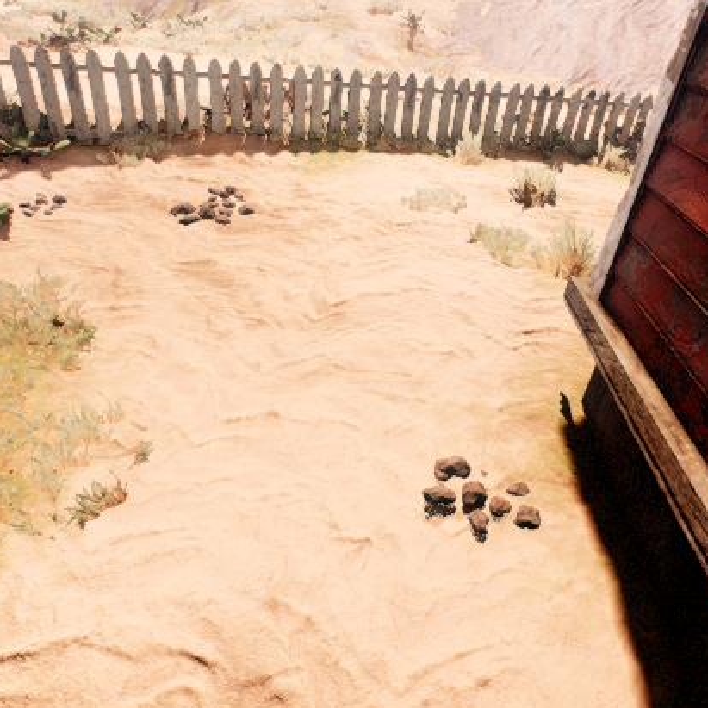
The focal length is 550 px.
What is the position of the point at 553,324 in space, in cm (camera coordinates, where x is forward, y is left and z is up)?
(381, -143, 22)

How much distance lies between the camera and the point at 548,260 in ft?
15.6

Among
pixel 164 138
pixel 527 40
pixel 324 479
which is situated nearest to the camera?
pixel 324 479

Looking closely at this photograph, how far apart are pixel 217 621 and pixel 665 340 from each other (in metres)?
2.08

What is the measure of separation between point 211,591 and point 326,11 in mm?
14517

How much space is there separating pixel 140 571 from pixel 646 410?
2.16 meters

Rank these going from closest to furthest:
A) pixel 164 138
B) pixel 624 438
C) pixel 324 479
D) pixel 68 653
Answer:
pixel 68 653 < pixel 624 438 < pixel 324 479 < pixel 164 138

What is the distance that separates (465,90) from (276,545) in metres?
6.76

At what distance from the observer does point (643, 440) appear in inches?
79.6

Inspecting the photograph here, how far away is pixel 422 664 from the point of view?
84.1 inches

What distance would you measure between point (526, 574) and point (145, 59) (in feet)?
21.7

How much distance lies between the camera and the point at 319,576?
2427 mm

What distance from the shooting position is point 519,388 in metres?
3.22

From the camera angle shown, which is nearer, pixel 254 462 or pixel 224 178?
pixel 254 462

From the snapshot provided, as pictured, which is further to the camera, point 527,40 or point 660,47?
point 527,40

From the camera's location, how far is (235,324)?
13.0 feet

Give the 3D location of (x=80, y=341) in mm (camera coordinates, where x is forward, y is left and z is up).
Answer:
(3593, 1690, 88)

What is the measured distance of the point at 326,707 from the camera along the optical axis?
205cm

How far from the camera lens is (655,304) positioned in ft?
7.19

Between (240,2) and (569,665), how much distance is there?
1578cm

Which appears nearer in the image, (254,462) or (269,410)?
(254,462)

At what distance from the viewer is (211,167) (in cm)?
637

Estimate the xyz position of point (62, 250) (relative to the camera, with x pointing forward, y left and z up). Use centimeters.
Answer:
(462, 232, 85)
